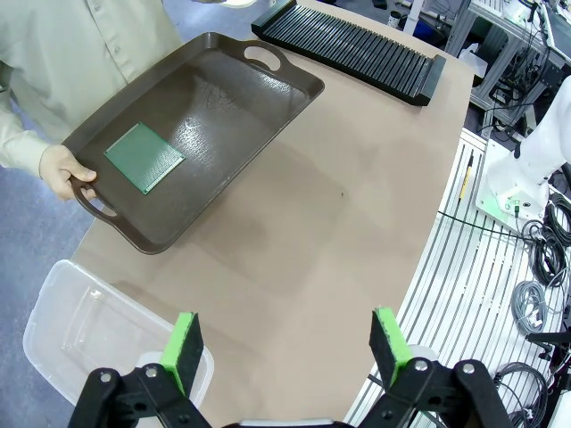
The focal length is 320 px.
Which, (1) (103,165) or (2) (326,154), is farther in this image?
(2) (326,154)

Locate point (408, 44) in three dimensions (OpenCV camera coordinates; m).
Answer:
(0.339, -0.482, 0.757)

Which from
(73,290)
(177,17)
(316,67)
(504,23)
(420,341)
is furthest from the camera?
(177,17)

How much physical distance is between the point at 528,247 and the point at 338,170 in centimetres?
59.8

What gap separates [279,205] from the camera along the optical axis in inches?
23.21

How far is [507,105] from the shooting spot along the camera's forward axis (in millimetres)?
1561

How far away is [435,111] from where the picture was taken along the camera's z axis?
0.68 meters

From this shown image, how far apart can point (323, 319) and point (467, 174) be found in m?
0.58

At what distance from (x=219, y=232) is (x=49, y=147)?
0.33m

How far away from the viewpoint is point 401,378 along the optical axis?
0.284 feet

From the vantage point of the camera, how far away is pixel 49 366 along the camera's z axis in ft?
1.33

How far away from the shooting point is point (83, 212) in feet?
5.05

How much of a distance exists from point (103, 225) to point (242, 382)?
0.40 meters

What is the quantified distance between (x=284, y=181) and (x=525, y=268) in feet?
2.24

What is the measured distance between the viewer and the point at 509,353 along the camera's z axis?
2.009ft

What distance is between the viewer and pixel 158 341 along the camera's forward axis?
1.647 feet

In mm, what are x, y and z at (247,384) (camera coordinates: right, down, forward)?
(-63, 275, 480)

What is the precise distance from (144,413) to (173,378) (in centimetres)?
1.7

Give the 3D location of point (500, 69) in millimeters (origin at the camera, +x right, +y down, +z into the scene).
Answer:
(1172, -812, 1339)

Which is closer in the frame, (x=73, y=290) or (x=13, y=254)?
(x=73, y=290)

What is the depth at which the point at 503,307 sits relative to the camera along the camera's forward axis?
0.65 metres

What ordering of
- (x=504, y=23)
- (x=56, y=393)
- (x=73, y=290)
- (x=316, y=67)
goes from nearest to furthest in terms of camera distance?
(x=73, y=290)
(x=316, y=67)
(x=504, y=23)
(x=56, y=393)

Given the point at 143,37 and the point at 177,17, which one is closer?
the point at 143,37
